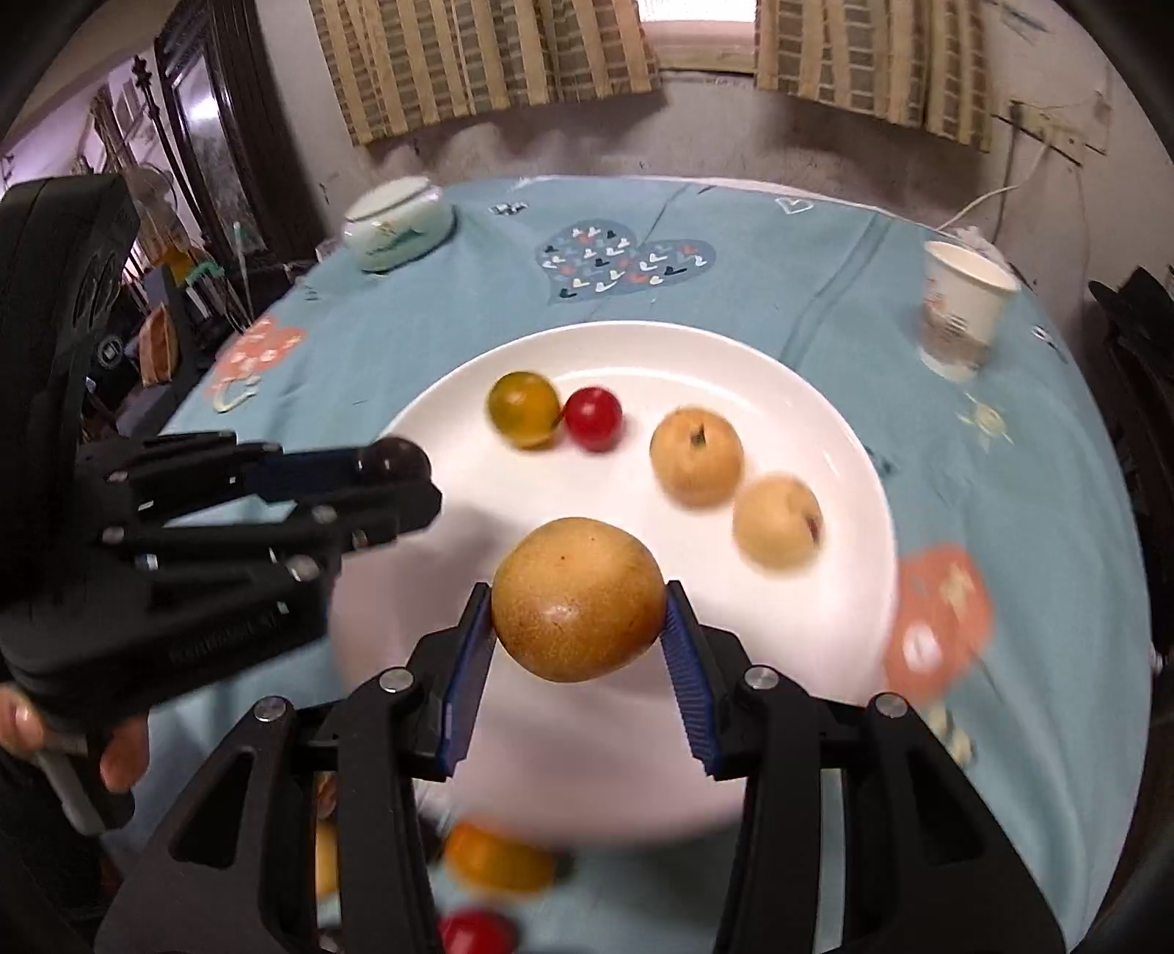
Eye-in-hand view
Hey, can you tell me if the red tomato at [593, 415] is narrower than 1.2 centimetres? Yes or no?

no

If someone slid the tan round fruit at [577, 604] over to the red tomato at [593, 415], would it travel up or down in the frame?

up

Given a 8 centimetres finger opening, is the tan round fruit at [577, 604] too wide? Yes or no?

no

